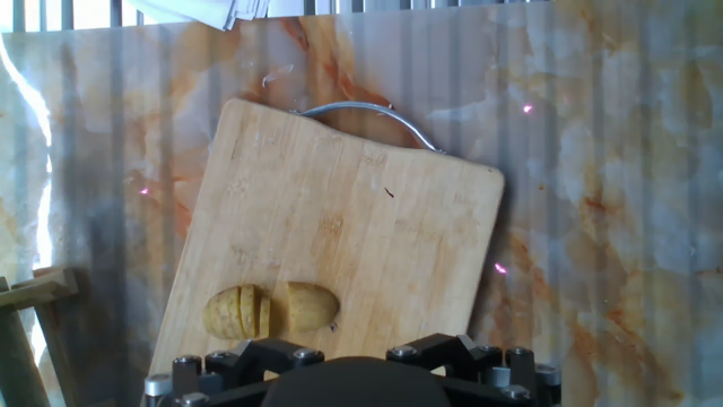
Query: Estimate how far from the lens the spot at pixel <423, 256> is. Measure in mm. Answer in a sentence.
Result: From the look of it, the spot at pixel <423, 256> is 405 millimeters from the camera.
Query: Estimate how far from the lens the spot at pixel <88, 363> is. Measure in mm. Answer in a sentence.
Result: From the look of it, the spot at pixel <88, 363> is 418 millimeters from the camera.
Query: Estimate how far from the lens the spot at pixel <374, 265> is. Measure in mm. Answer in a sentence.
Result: From the look of it, the spot at pixel <374, 265> is 405 millimeters from the camera.
